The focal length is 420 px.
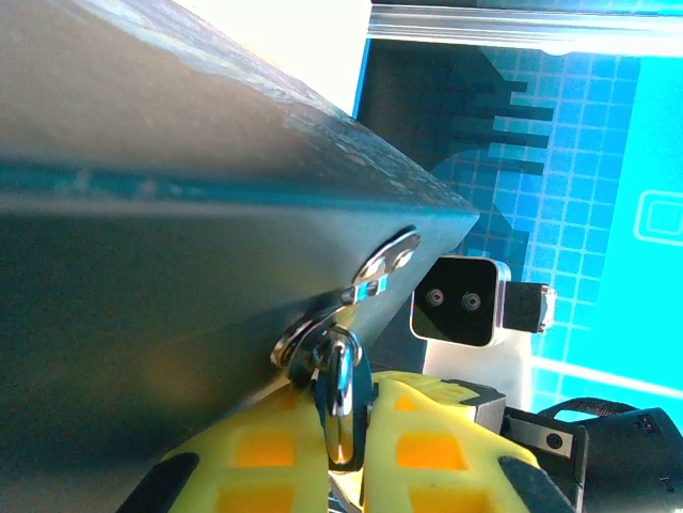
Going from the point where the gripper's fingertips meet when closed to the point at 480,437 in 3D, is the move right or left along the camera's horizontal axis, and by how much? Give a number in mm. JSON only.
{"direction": "right", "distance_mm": 21}

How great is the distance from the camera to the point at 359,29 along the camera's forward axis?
59.6 cm

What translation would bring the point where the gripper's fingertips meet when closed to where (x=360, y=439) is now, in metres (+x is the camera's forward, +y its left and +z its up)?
(-0.014, -0.002, -0.001)

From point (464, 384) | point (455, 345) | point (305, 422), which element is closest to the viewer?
point (305, 422)

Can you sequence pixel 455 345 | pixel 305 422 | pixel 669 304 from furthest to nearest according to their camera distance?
pixel 669 304
pixel 455 345
pixel 305 422

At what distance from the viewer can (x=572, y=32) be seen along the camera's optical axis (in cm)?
61.2

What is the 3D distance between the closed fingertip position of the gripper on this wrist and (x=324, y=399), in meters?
0.01

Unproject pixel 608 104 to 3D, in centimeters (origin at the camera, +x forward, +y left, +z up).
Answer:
(61.9, -40.3, 22.8)

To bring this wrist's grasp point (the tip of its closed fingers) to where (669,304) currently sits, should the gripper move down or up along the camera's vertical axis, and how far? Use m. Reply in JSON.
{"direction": "down", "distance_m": 0.034}

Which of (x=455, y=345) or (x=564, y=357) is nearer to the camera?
(x=455, y=345)

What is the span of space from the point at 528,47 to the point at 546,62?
3.7 centimetres

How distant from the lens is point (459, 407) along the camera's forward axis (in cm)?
12.8

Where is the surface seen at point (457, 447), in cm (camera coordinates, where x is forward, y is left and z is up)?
(6.6, -1.8, -3.0)

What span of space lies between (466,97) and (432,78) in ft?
0.21

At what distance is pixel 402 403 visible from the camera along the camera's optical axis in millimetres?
80

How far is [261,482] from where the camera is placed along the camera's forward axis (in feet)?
0.19

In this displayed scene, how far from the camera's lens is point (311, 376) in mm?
91

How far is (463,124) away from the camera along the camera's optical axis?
26.30 inches

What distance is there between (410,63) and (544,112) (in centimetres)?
23.0

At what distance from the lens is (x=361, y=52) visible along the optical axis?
63.2 centimetres

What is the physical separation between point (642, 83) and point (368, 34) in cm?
42.6

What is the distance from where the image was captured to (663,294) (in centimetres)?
58.5

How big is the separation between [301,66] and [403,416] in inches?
16.12

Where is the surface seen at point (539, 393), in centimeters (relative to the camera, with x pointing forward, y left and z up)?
(61.8, -29.7, -20.6)

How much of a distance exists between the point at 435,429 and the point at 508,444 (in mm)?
12

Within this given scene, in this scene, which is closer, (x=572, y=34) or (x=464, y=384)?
(x=464, y=384)
